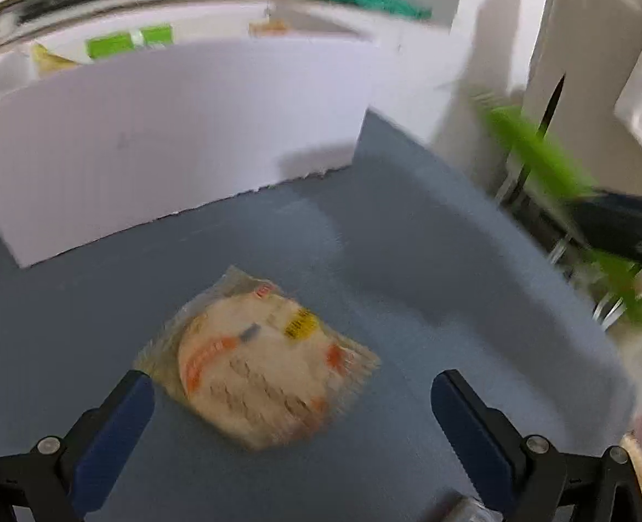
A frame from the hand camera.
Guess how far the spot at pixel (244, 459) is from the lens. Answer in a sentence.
It's about 12.4cm away.
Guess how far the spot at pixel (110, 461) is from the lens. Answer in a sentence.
It's about 6.2cm away.
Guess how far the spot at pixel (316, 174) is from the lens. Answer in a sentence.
It's about 26.6cm away.
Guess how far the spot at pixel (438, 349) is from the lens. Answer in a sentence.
It's about 18.1cm away.
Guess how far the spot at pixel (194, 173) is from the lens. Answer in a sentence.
It's about 20.5cm away.
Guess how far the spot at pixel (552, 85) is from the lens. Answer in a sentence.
It's about 49.7cm away.
